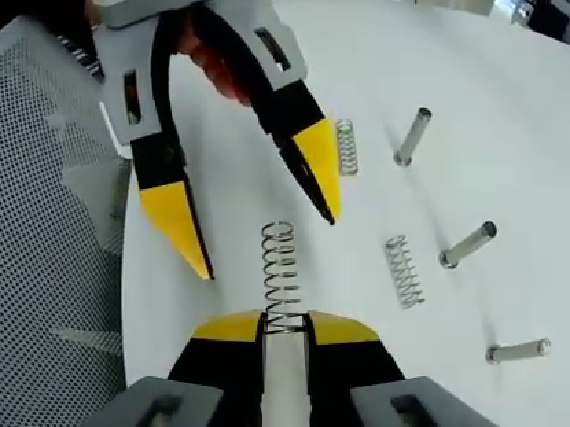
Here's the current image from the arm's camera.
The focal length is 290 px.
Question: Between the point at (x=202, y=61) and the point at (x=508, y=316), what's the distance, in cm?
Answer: roughly 29.4 centimetres

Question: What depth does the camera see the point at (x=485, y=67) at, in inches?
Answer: That's 13.9 inches.

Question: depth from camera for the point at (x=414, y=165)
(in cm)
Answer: Around 24.8 centimetres.

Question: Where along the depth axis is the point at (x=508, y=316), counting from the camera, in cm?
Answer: Its depth is about 17.6 centimetres.

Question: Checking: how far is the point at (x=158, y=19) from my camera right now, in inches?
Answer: Its depth is about 4.0 inches.

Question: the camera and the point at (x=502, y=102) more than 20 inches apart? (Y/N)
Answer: N

